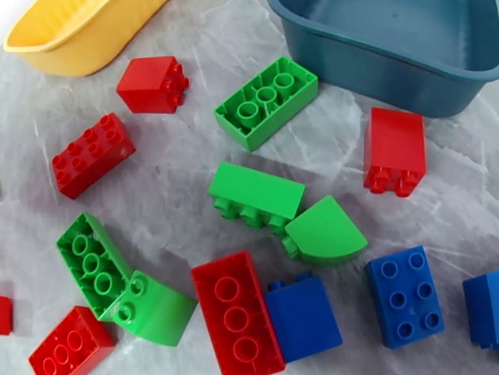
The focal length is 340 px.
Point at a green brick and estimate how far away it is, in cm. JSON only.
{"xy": [265, 104], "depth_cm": 19.7}
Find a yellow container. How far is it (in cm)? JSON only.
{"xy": [69, 33], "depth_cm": 19.1}
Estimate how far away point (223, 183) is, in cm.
17.5
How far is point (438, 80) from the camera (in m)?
0.152
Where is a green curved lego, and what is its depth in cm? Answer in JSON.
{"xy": [322, 238], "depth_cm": 16.1}
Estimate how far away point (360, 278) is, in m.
0.184
